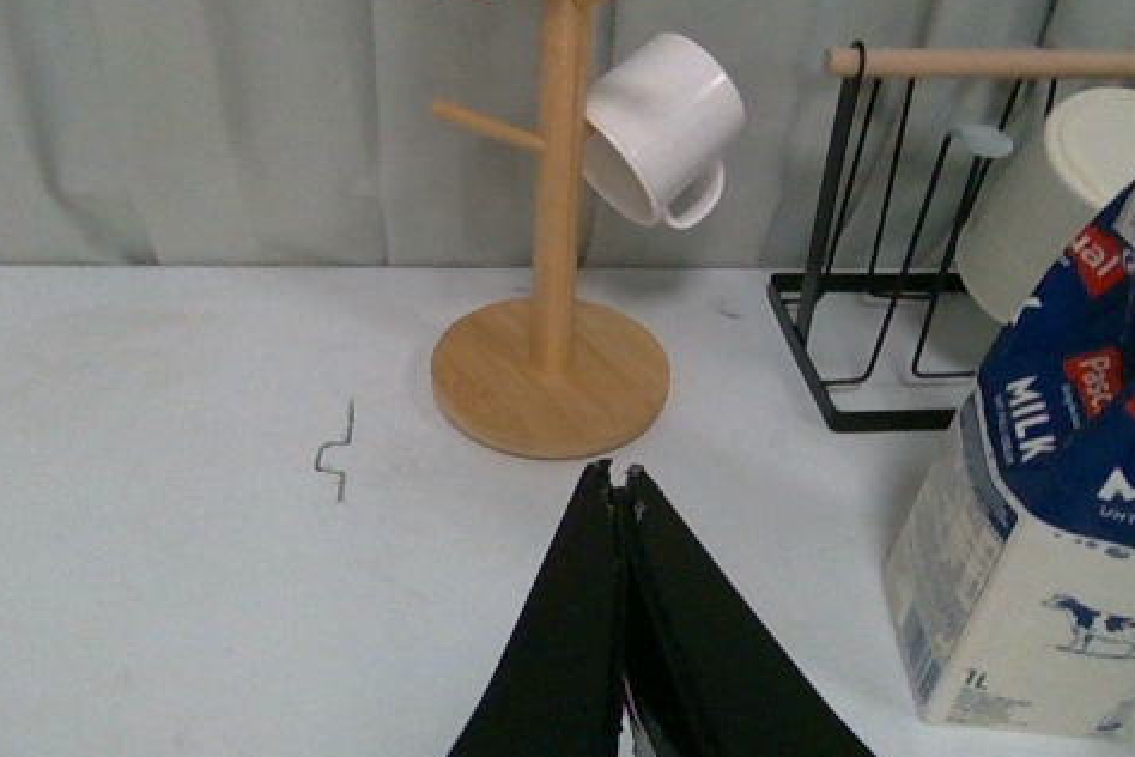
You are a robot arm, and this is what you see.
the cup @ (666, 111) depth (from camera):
43.9 cm.
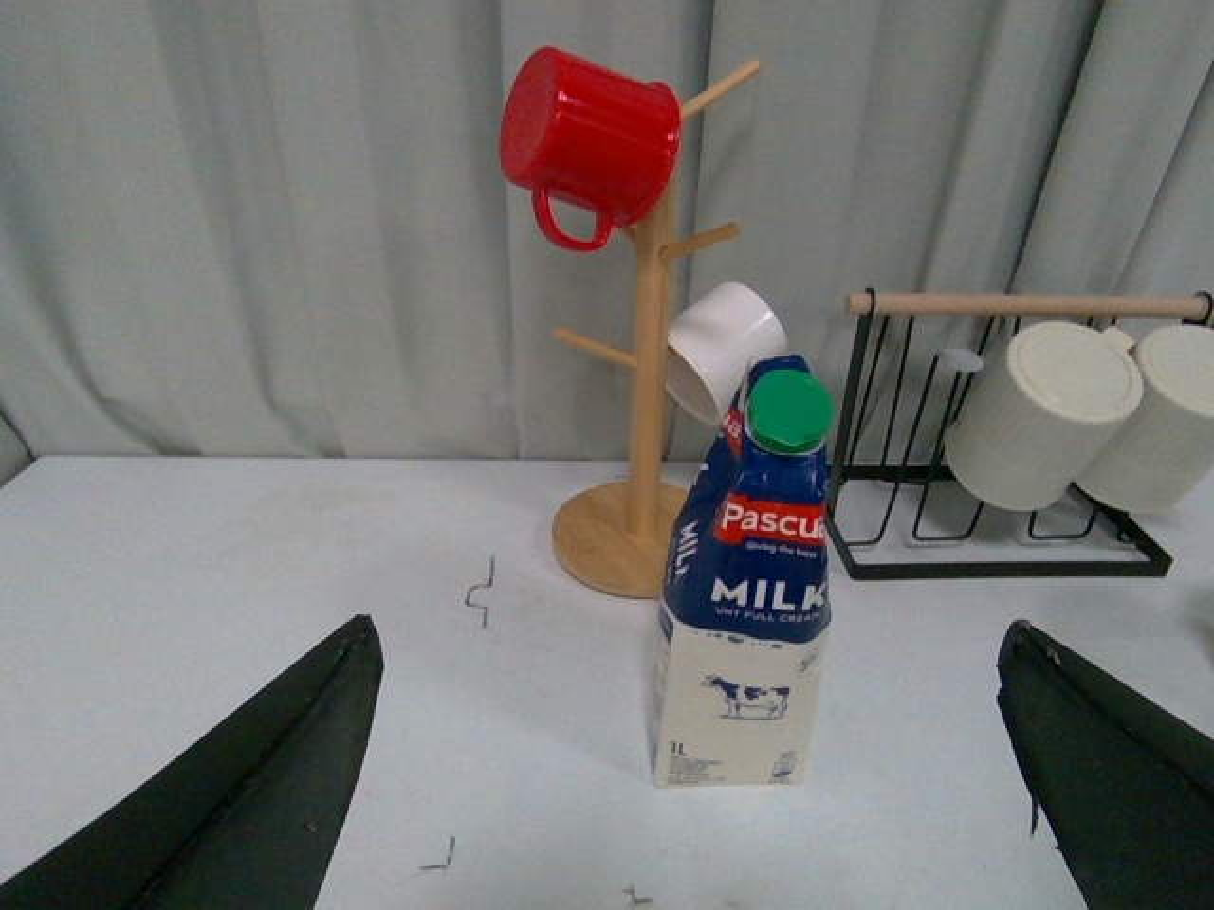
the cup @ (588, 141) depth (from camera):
36.0 cm.
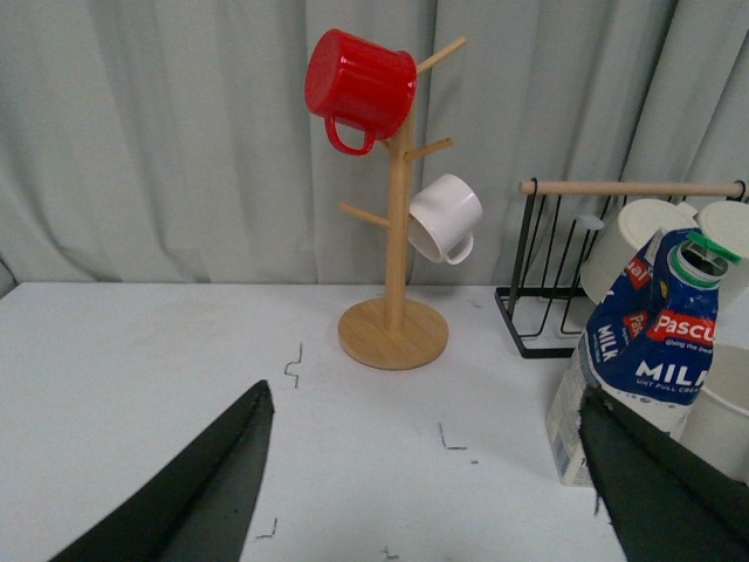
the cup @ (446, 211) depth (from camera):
46.9 cm.
